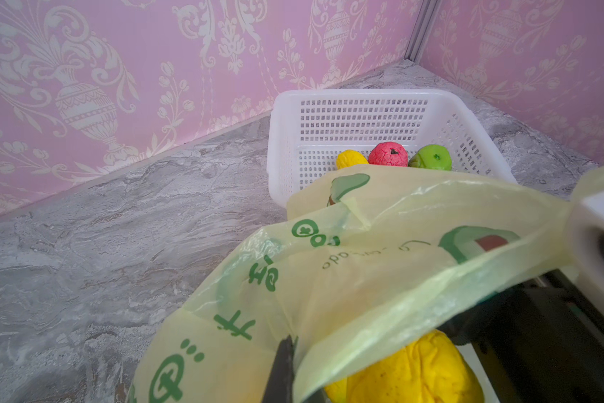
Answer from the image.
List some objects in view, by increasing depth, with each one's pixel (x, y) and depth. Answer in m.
green fruit: [435, 157], 0.412 m
red fruit: [390, 153], 0.435 m
yellow wrinkled fruit: [347, 158], 0.444 m
white plastic basket: [309, 129], 0.507 m

